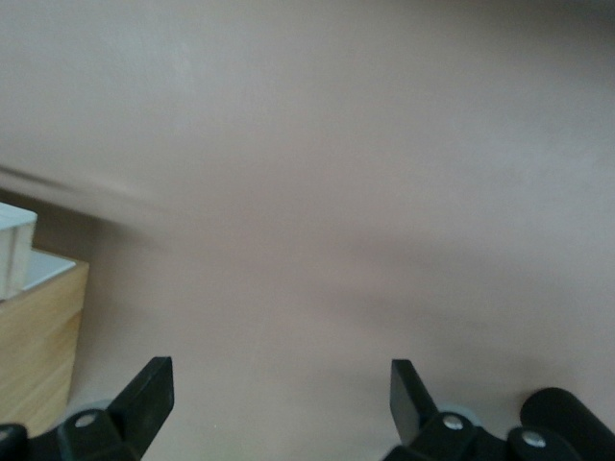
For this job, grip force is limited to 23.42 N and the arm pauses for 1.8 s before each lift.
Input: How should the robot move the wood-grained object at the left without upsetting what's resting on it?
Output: Take the piece on top off first, or keep the object level and move it slowly.
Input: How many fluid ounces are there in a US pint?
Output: There are 16 US fluid ounces in a US pint.
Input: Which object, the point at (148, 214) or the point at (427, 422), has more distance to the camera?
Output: The point at (148, 214) is farther.
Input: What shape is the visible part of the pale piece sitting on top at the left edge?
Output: Boxy, with straight edges
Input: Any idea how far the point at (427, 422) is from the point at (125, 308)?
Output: Roughly 54.3cm in a straight line.
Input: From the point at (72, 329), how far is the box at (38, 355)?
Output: I get 7.1cm.
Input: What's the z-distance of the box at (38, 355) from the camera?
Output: Maybe 47.0cm.
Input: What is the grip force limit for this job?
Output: 23.42 N
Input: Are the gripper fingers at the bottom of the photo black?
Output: Yes, the gripper fingers are black.
